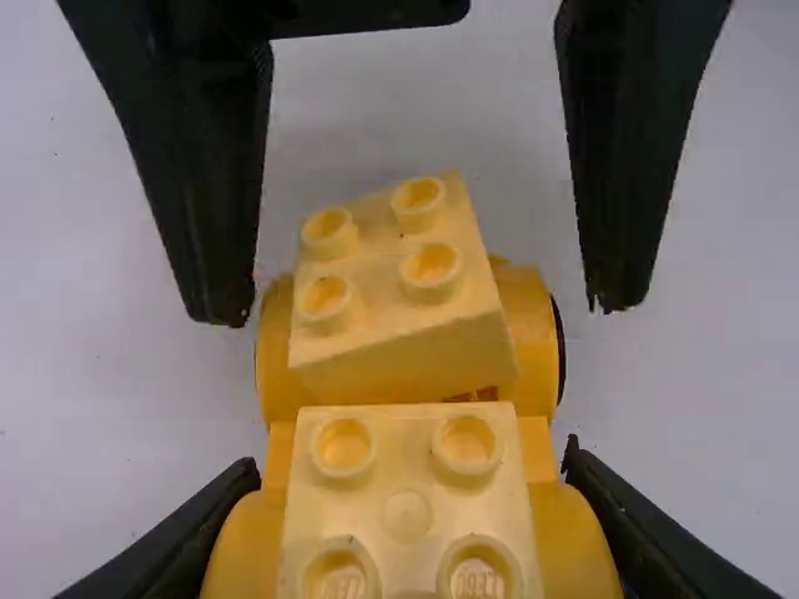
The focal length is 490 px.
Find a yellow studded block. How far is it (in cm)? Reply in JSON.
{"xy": [397, 315], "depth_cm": 7.1}
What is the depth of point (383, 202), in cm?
8.7
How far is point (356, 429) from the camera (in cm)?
6.8
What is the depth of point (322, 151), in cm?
17.3
